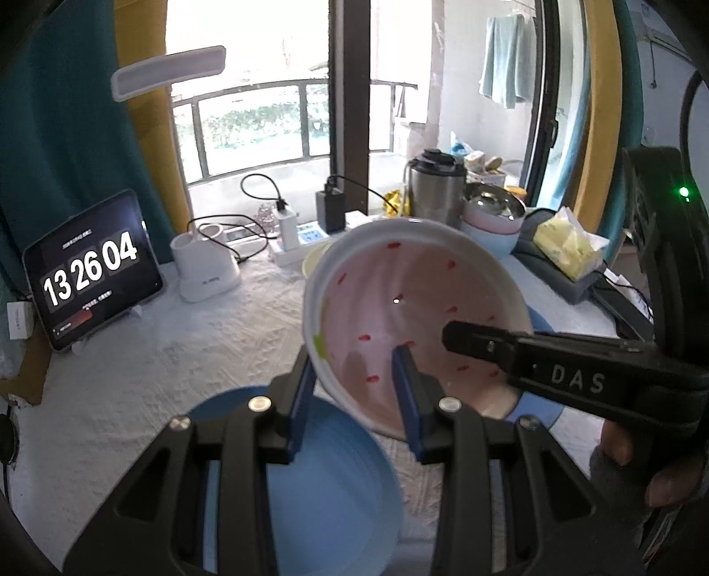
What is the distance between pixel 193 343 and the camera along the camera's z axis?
0.960 ft

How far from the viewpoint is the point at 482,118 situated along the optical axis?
6.603 feet

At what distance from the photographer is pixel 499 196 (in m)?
0.405

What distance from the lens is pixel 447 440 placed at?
66 millimetres

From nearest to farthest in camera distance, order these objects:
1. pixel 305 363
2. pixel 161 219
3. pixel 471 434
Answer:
pixel 471 434
pixel 305 363
pixel 161 219

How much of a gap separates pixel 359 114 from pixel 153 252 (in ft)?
1.526

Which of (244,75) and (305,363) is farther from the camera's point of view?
(244,75)

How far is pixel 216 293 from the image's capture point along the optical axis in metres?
0.364

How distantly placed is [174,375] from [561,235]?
609mm

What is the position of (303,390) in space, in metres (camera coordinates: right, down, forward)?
(-0.017, 0.036, 0.089)

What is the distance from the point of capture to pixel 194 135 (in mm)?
1128

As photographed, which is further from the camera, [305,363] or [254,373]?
[254,373]

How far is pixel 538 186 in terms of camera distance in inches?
35.39

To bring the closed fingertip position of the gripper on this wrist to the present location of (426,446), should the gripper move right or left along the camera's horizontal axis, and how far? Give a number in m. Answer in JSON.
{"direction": "right", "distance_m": 0.021}

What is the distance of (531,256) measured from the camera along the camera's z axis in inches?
15.95

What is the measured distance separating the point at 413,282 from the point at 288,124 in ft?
5.075

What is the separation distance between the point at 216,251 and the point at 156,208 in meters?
0.131

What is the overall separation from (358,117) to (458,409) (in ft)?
1.852

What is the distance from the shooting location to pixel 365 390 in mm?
141

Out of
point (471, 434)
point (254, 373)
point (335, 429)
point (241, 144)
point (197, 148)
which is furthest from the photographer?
point (241, 144)

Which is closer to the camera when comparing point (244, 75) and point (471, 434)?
point (471, 434)

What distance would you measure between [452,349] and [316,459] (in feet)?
0.481

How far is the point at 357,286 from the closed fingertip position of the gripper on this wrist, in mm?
44

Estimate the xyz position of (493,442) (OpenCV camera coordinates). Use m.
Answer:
(0.042, 0.046, 0.062)

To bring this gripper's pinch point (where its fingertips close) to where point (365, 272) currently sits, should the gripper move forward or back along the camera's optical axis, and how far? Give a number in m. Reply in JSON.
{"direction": "forward", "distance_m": 0.028}

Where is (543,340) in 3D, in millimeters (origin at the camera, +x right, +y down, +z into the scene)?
(62, 18, 72)

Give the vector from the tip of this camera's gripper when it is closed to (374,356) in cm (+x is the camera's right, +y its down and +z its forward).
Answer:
(1.3, 0.7, 2.6)
